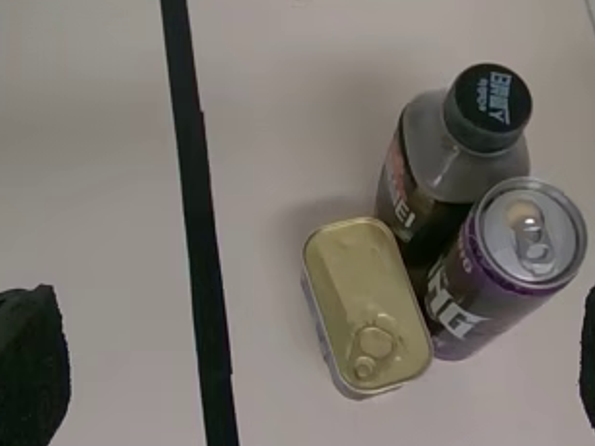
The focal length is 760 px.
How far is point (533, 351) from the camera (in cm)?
49.3
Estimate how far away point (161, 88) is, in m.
0.512
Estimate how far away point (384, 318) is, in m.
0.434
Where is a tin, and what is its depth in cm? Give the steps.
Pixel: (365, 303)
Opposite edges: (336, 221), (391, 388)
Size in the image = √((391 - 336)² + (388 - 221)²) = 176 px
Actual size ≈ 10.2 cm
Depth = focal length × actual size / size in the image = 760 × 10.2 / 176 = 44.0 cm
